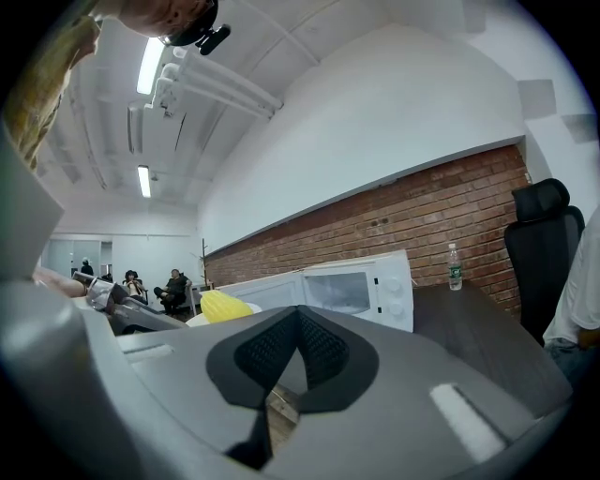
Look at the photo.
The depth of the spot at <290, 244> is 1.38 m.
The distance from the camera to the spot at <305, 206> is 1.10 m.
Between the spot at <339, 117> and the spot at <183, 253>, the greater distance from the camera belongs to the spot at <183, 253>.
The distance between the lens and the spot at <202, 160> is 2.26 m.
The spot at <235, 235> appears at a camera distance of 1.89 m.
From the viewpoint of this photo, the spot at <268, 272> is 1.60 m away.
